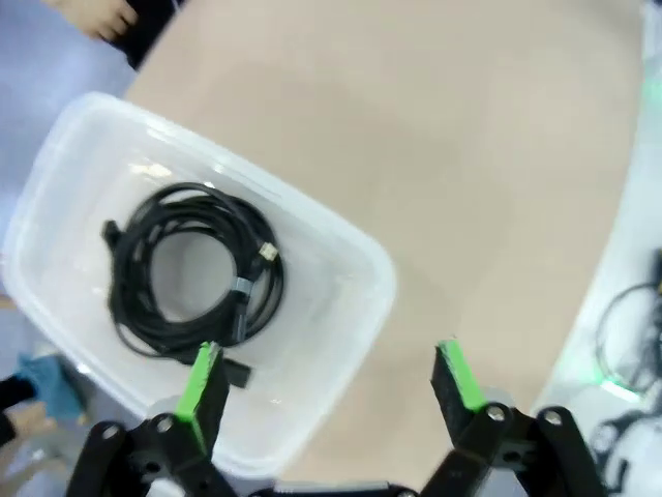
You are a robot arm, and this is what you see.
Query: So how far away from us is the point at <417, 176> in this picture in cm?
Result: 36.8
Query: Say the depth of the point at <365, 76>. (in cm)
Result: 37.0
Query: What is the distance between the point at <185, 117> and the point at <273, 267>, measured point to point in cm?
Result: 20.0
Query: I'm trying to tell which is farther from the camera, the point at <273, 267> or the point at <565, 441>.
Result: point at <273, 267>
